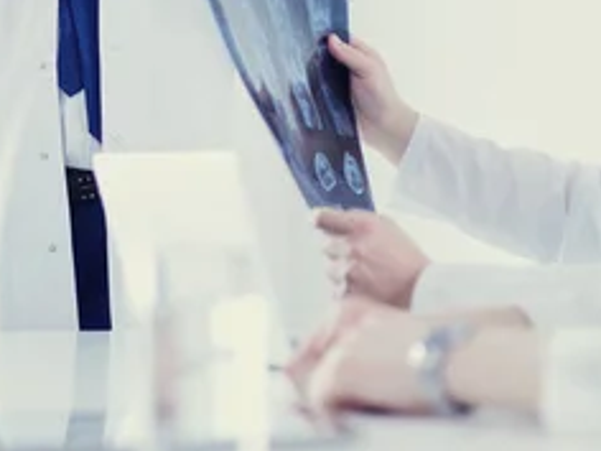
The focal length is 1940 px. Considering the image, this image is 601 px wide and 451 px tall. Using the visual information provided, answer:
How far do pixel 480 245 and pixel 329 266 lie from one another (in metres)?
3.10

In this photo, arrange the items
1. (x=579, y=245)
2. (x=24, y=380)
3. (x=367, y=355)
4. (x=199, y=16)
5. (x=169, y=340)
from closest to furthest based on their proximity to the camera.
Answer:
(x=169, y=340) < (x=367, y=355) < (x=24, y=380) < (x=579, y=245) < (x=199, y=16)

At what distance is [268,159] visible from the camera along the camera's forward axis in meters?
4.90

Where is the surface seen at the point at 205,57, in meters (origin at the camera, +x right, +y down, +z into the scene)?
(-0.14, -0.24, 2.78)

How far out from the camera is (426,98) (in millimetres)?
4904

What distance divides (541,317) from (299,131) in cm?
39

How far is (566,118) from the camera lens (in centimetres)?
472

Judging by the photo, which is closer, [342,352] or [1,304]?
[342,352]

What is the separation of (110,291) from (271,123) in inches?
39.1

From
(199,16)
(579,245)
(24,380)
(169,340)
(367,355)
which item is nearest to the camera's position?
(169,340)

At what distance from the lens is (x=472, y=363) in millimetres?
1291

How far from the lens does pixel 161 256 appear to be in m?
1.13

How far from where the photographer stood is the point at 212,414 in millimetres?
1163

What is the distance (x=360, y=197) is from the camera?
185 centimetres

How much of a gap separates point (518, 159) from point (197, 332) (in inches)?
49.2

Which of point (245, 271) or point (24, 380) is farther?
point (24, 380)

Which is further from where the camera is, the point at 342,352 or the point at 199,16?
the point at 199,16

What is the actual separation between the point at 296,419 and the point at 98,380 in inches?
12.9

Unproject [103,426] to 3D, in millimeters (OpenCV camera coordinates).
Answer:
(-133, 137, 1344)

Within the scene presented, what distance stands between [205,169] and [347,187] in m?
0.64

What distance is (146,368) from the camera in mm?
1103

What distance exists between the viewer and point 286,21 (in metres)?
1.86

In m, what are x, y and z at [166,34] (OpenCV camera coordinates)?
(-0.18, -0.26, 2.69)
